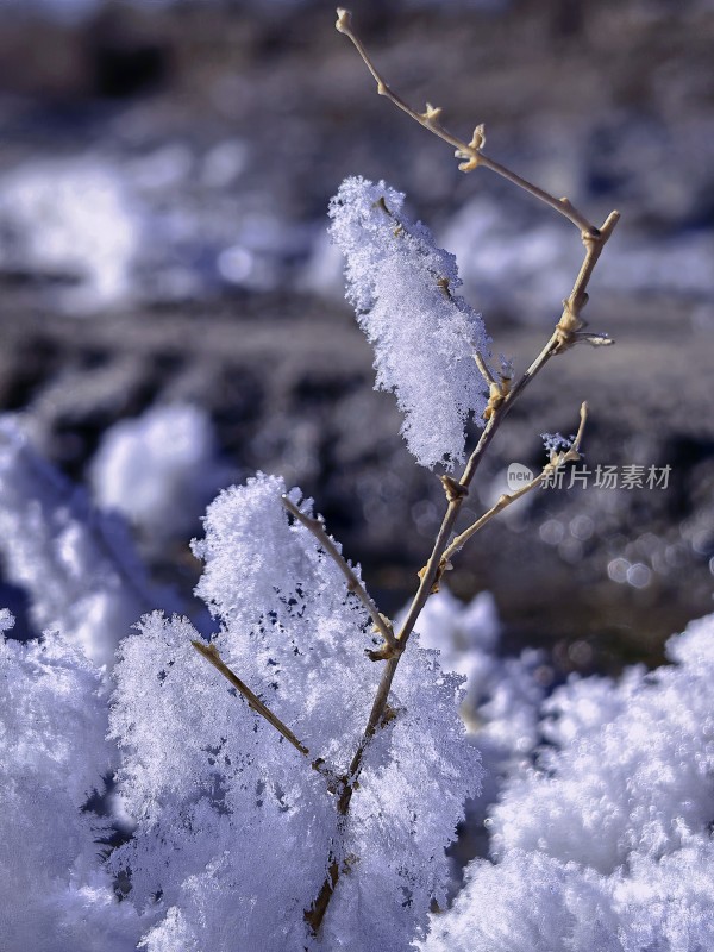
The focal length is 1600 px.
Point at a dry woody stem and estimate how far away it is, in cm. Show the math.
Pixel: (498, 408)
Opposite edges: (312, 929), (519, 180)
Apparent span = √((519 - 312)² + (929 - 180)²) = 777 px
True span ≈ 11.0 cm
Depth = focal length · true span / apparent span = 1600 · 11.0 / 777 = 22.7 cm
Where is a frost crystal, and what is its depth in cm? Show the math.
Pixel: (411, 318)
Opposite edges: (358, 177), (461, 458)
Apparent span = √((461 - 358)² + (458 - 177)²) = 299 px
True span ≈ 4.3 cm
Depth = focal length · true span / apparent span = 1600 · 4.3 / 299 = 23.0 cm
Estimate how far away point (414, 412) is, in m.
0.233
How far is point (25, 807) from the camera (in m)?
0.244
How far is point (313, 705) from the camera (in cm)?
24.2
